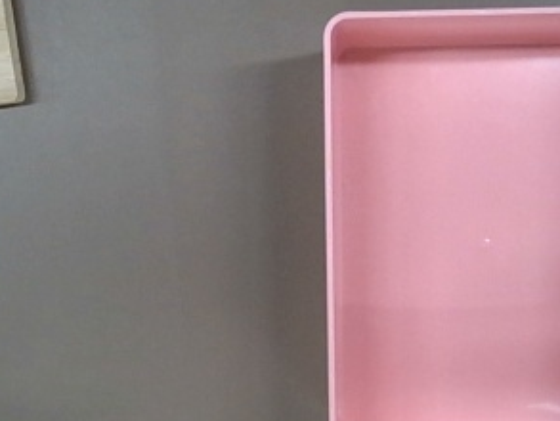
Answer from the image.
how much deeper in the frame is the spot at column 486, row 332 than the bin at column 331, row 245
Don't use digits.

ten centimetres

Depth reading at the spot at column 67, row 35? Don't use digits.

fifty-six centimetres

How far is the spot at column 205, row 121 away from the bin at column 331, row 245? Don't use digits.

sixteen centimetres

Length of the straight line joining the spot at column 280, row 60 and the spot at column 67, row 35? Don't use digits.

sixteen centimetres

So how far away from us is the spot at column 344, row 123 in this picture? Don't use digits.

fifty-six centimetres

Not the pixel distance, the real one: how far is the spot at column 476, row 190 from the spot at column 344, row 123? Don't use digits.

eleven centimetres

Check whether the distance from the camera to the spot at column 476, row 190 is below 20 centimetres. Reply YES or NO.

NO

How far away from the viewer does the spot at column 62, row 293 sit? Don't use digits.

fifty-eight centimetres

